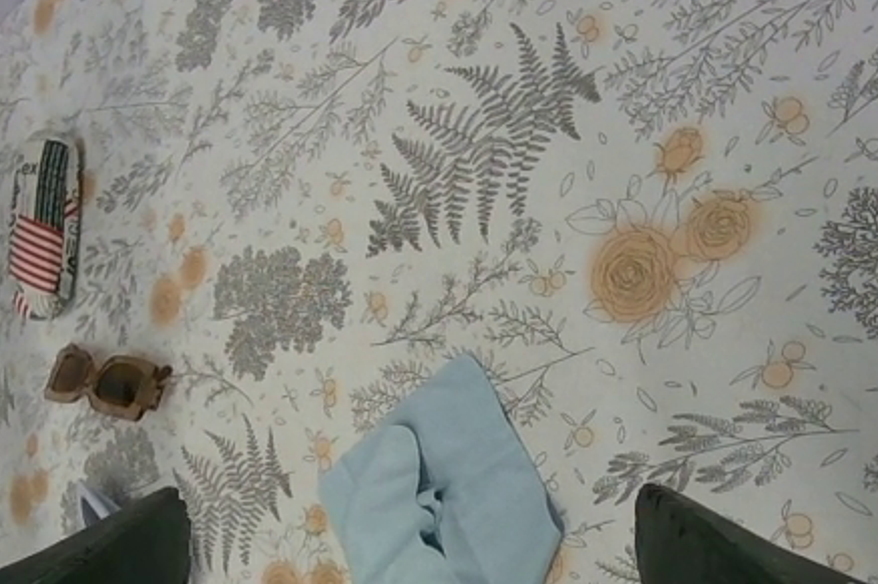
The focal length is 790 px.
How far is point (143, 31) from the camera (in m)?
0.614
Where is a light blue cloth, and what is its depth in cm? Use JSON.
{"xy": [439, 510], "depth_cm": 41.3}
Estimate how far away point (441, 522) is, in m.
0.411
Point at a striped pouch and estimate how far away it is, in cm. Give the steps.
Pixel: (41, 233)
Edges: (40, 318), (47, 136)
Apparent size = √((47 − 40)² + (318 − 136)²) = 182 px
Real size ≈ 15.0 cm
Distance from the camera = focal length × real size ÷ apparent size = 790 × 15.0 ÷ 182 = 65.1 cm
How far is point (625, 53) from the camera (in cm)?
35.9
